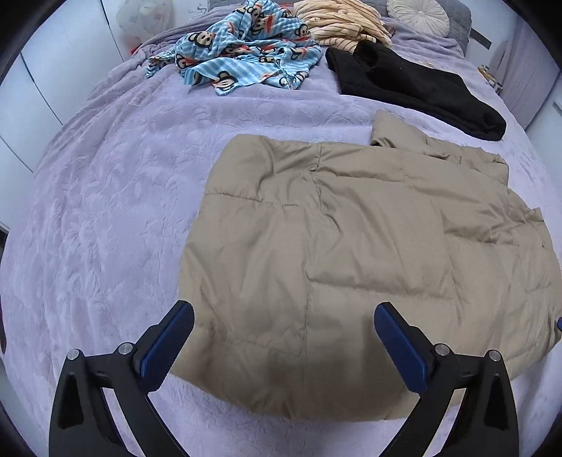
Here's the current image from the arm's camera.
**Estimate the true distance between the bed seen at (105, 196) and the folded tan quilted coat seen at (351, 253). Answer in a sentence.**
The 3D distance between the bed seen at (105, 196) and the folded tan quilted coat seen at (351, 253) comes to 35.1 cm.

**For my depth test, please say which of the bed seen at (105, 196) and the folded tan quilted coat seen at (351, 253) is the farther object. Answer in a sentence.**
Between the bed seen at (105, 196) and the folded tan quilted coat seen at (351, 253), the object deeper in the scene is the bed.

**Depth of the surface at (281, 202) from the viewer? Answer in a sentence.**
The surface at (281, 202) appears at a camera distance of 18.9 cm.

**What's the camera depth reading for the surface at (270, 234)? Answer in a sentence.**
The distance between the camera and the surface at (270, 234) comes out to 17.7 cm.

